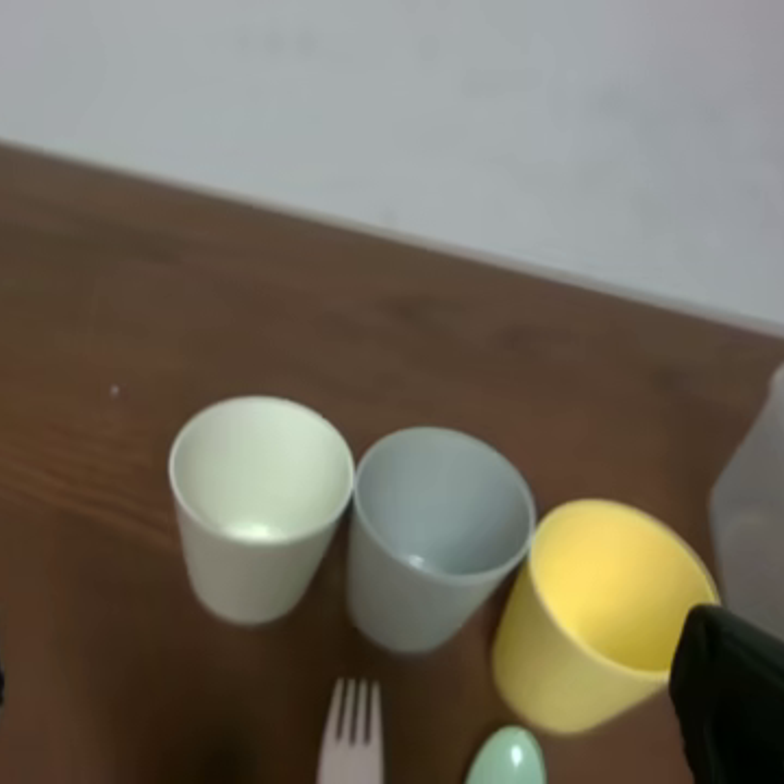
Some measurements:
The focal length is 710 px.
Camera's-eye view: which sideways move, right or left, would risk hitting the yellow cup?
right

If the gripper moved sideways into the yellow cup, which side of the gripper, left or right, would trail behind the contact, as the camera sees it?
left

